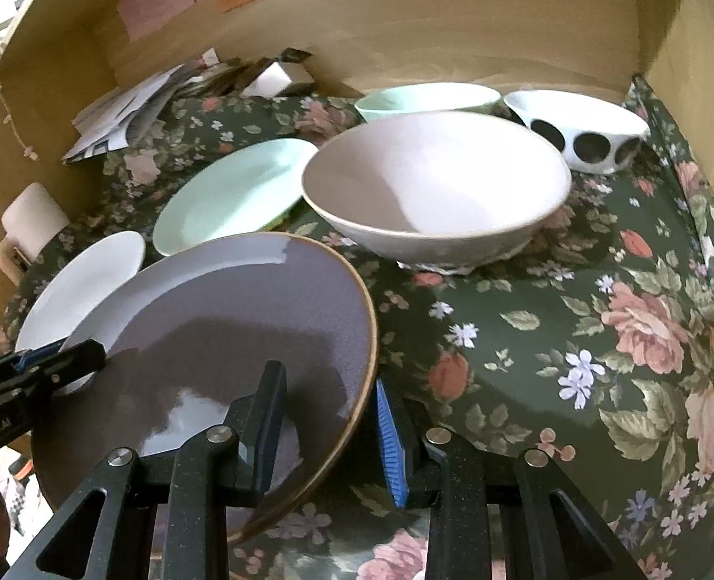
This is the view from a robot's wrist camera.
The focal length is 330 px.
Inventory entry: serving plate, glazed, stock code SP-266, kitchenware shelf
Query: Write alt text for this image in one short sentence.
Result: Black gripper jaws close to a large dark plate, with other plates and bowls on a dark floral cloth.
Query: Would you say the point at (111, 400) or the point at (444, 111) is farther from the camera?
Result: The point at (444, 111).
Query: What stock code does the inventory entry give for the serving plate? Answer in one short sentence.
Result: The stock code for the serving plate is SP-266.
Query: Hey, which is nearer the camera, the point at (245, 516) or the floral-clothed desk at (600, 345)?
Result: The point at (245, 516).
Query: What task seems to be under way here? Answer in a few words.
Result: Handling a large plate with grippers
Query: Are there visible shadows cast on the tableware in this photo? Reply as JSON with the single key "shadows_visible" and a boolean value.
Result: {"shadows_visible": true}
